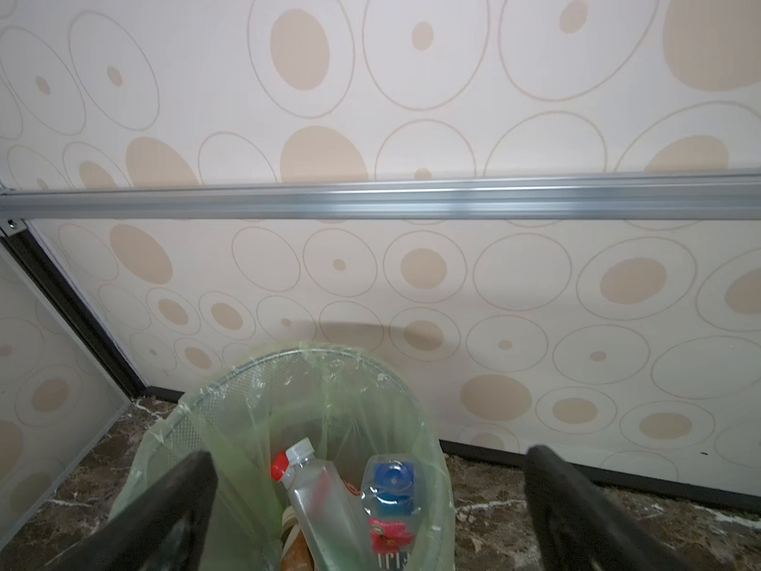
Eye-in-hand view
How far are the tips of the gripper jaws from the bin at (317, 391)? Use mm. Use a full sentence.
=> The bin at (317, 391) lies roughly 297 mm from the fingertips.
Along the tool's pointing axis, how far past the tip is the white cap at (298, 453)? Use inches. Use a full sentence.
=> The forward offset of the white cap at (298, 453) from the gripper's fingertips along the gripper's axis is 7 in.
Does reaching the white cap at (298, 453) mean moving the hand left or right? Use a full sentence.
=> To line up with the white cap at (298, 453), the gripper must shift left.
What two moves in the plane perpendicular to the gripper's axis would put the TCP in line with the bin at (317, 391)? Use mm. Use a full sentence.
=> To center the bin at (317, 391) on the tool axis, the gripper moves 57 mm left and 189 mm down.
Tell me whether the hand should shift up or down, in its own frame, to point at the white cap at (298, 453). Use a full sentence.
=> In the end effector's frame, pointing straight at the white cap at (298, 453) requires the gripper to move down.
